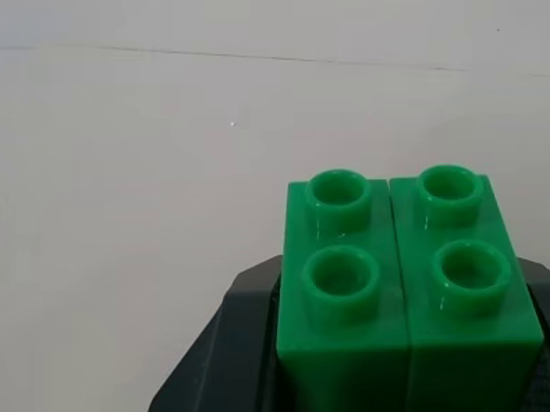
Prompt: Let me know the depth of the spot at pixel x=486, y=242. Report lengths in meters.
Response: 0.072

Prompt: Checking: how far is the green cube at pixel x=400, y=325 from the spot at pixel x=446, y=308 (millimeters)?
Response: 6

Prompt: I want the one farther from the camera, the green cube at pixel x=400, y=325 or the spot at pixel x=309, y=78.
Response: spot at pixel x=309, y=78

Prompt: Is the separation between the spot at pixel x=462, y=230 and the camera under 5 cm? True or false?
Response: False

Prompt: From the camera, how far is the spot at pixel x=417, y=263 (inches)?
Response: 2.8

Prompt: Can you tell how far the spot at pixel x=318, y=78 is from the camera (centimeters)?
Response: 21.0

